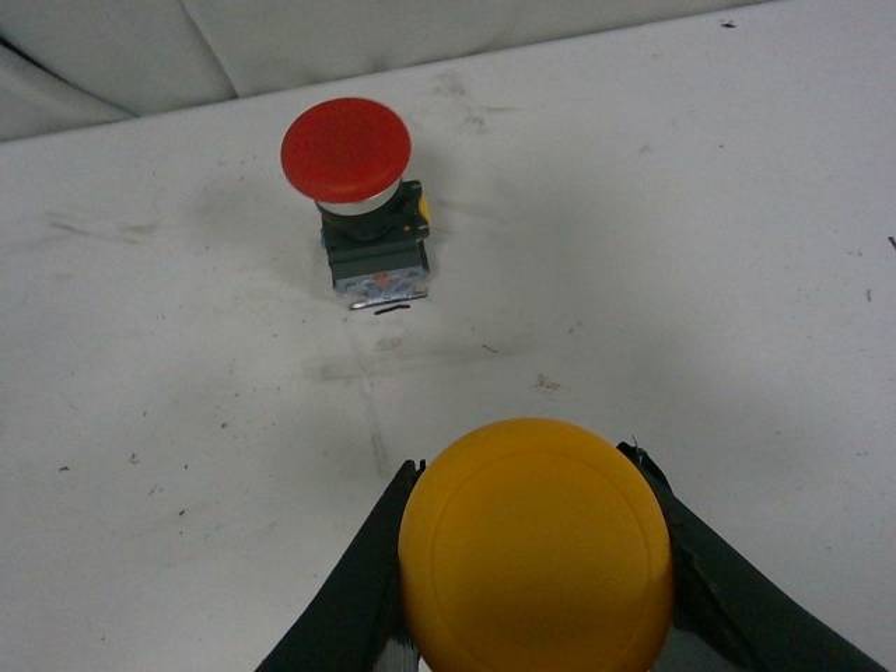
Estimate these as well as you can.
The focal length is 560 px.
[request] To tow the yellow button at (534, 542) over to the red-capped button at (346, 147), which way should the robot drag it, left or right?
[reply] left
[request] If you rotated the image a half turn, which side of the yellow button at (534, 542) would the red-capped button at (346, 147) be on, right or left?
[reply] right
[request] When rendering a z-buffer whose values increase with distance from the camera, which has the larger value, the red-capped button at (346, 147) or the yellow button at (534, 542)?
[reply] the red-capped button
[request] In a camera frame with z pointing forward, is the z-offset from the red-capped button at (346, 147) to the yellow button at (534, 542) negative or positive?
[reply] negative
